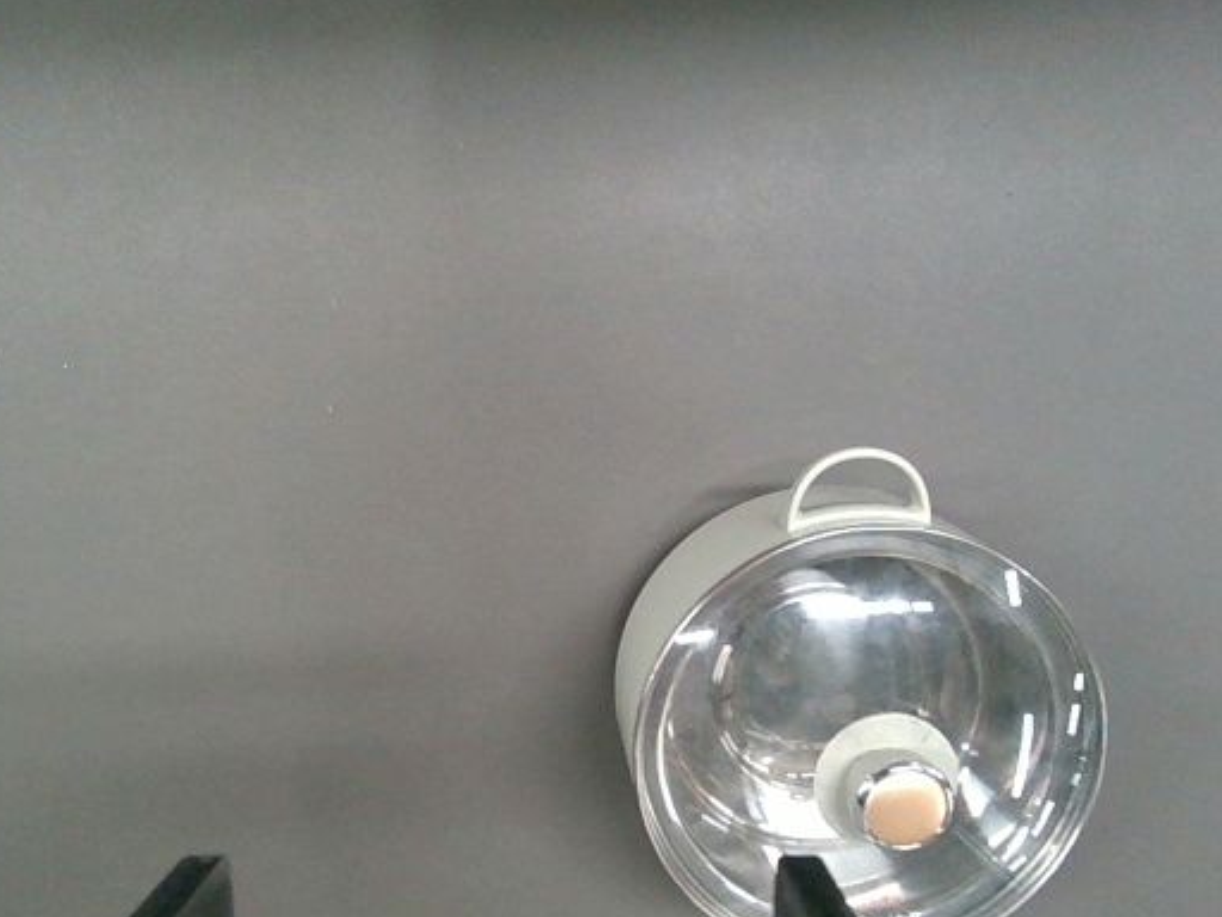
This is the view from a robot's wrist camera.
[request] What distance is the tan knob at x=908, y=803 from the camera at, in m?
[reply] 0.418 m.
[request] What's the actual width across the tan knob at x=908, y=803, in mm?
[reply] 42 mm.
